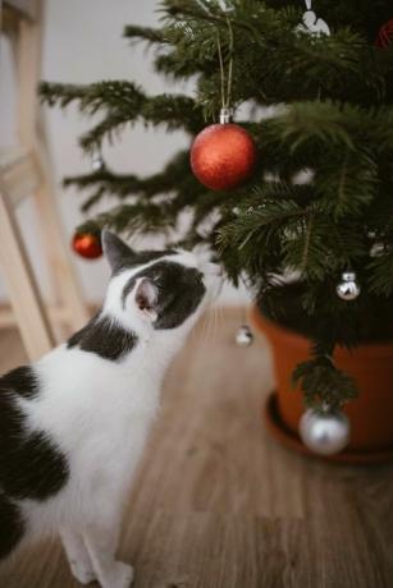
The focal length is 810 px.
Comparing how far the silver bauble at pixel (324, 431) and the small red ornament at pixel (223, 156) are from the camera, the farther is the silver bauble.
At its longest, the ornament hanging string measures roughly 79mm.
The breadth of the silver bauble at pixel (324, 431) is about 44mm.
In reality, the small red ornament at pixel (223, 156) is 56mm wide.
